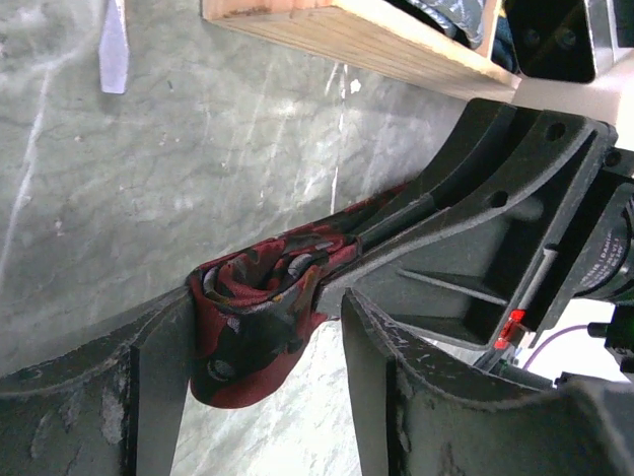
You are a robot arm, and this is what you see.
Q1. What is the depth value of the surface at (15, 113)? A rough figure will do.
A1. About 4 inches

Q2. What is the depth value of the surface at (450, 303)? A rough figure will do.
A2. About 8 inches

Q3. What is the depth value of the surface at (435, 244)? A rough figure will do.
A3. About 7 inches

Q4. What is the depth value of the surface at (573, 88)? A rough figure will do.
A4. About 8 inches

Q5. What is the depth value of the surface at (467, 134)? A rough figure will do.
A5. About 8 inches

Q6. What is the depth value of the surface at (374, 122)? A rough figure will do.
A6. About 9 inches

